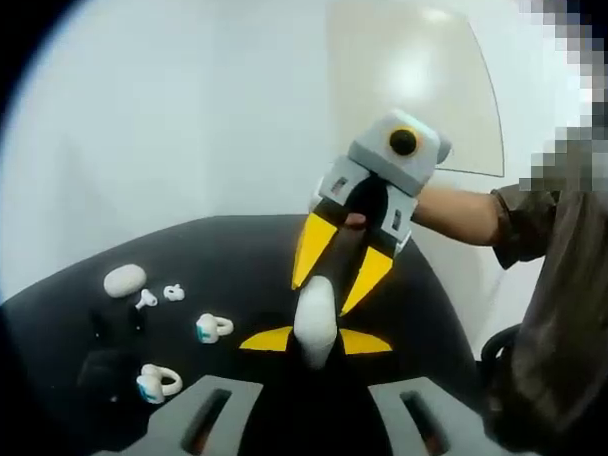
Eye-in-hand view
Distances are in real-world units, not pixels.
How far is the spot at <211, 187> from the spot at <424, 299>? Estimated: 802mm.
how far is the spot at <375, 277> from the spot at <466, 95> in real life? roughly 751mm
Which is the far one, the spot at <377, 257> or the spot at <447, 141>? I think the spot at <447, 141>.
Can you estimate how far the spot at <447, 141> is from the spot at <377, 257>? Estimated: 134mm.
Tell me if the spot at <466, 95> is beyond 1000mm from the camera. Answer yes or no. No
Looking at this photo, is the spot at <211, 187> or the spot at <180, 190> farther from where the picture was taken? That would be the spot at <211, 187>.
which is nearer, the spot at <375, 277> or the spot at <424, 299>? Looks like the spot at <375, 277>.
